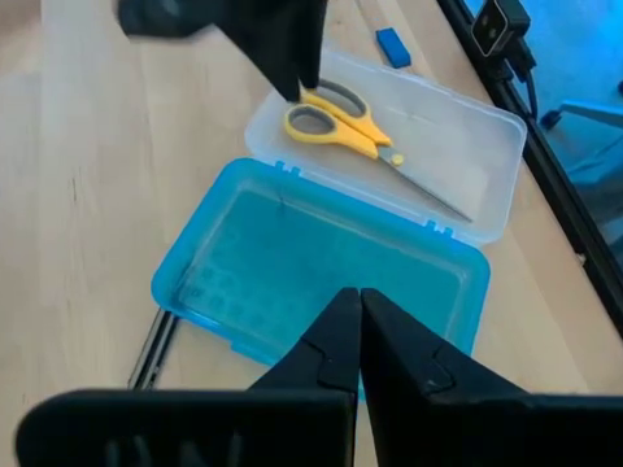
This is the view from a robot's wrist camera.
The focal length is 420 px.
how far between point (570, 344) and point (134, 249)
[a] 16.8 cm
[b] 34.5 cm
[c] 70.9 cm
[b] 34.5 cm
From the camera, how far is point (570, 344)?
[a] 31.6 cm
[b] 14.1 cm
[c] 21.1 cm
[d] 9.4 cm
[a] 31.6 cm
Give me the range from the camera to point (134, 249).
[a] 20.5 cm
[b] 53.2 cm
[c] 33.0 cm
[c] 33.0 cm
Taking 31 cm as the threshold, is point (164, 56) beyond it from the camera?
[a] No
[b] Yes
[b] Yes
